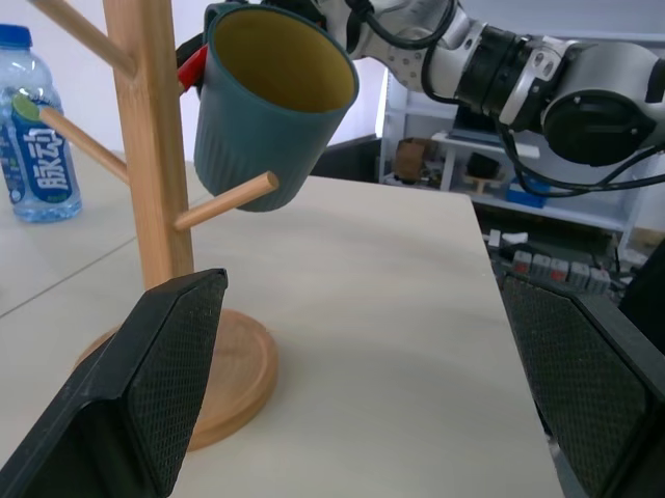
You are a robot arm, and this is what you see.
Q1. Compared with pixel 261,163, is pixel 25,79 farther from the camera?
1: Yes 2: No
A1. 1

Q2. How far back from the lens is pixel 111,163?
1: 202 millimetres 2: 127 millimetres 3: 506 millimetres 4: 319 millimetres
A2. 1

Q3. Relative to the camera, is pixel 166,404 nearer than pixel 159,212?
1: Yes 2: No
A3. 1

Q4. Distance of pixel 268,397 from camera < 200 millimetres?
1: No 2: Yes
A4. 1

